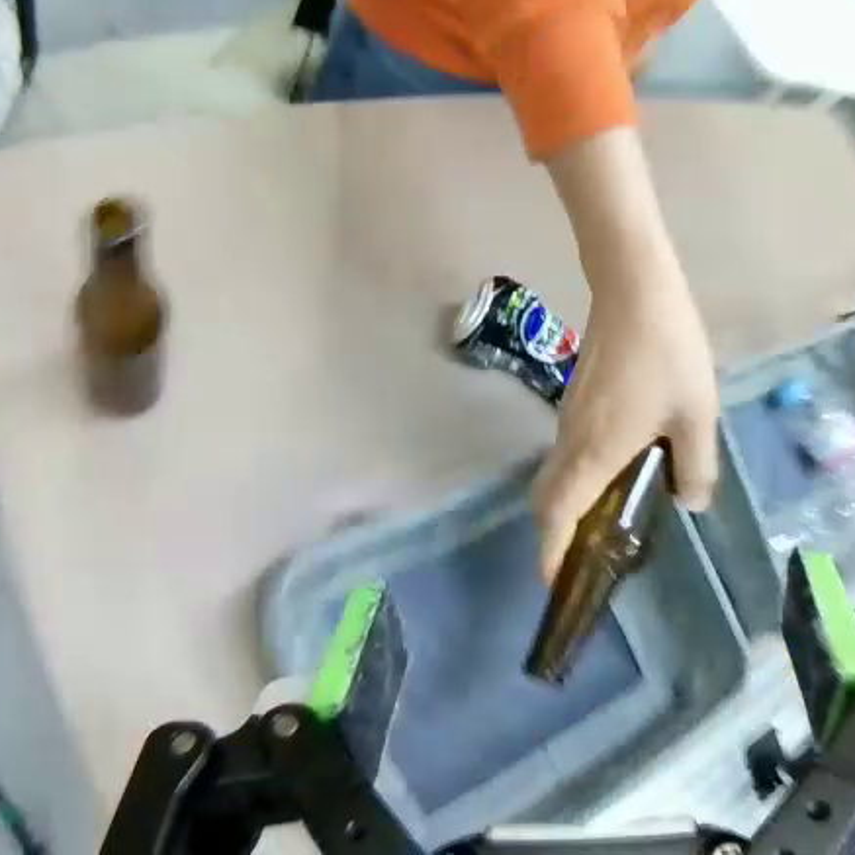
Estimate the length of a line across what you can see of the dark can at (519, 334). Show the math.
Actual span ≈ 6.1 cm
Edges: (503, 369), (537, 298)
Apparent span = √((537 − 503)² + (369 − 298)²) = 79 px
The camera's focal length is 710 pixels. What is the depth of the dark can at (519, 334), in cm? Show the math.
Depth = focal length × actual span ÷ apparent span = 710 × 6.1 ÷ 79 = 54.8 cm
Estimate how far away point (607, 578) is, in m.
0.354
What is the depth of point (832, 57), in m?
1.186
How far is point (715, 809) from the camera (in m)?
0.655
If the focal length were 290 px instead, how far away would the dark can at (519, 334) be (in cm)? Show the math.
Depth = focal length × actual span ÷ apparent span = 290 × 6.1 ÷ 79 = 22.4 cm
